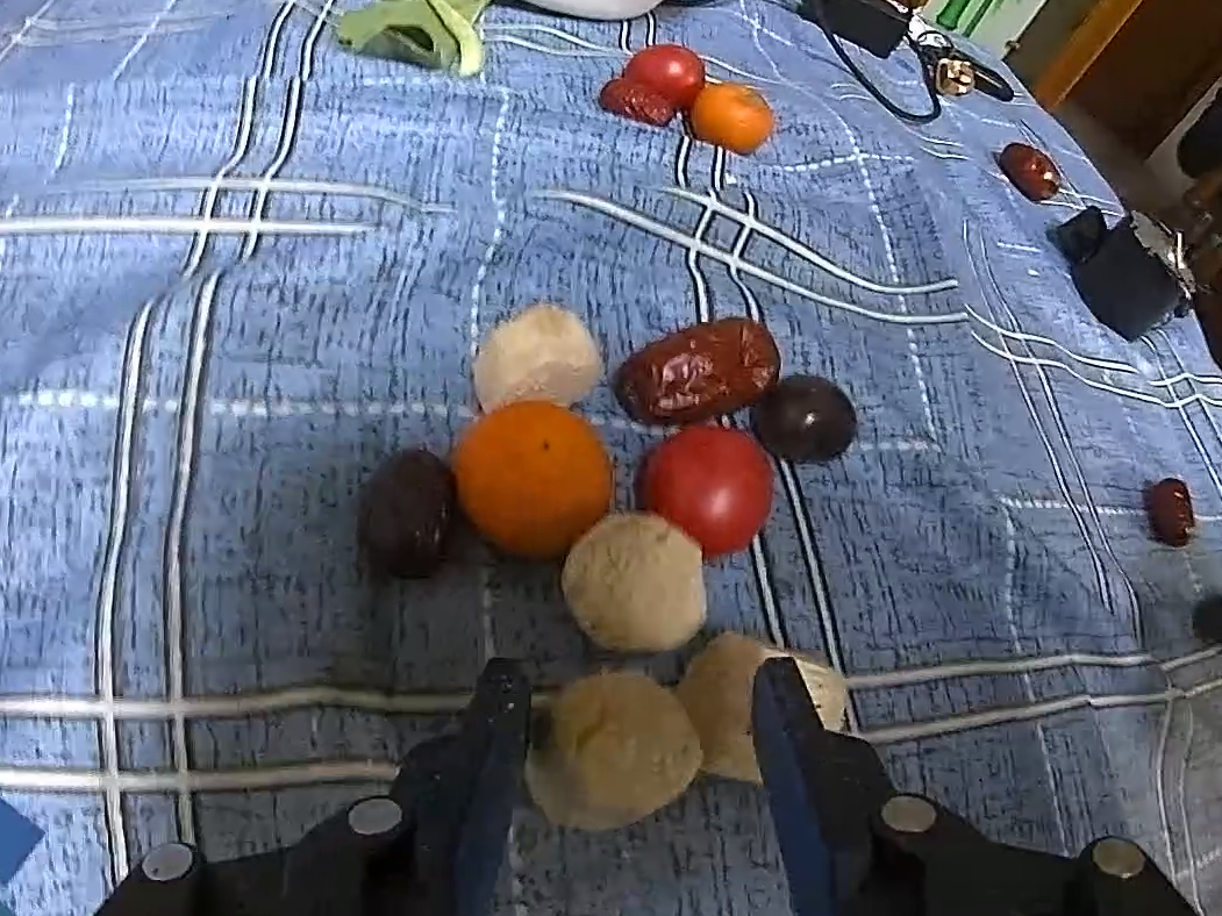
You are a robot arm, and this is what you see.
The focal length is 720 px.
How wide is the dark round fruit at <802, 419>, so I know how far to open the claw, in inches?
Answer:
1.1 inches.
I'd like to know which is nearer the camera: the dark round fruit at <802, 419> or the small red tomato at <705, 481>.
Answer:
The small red tomato.
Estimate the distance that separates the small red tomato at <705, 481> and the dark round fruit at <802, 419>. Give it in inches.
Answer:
1.8 inches.
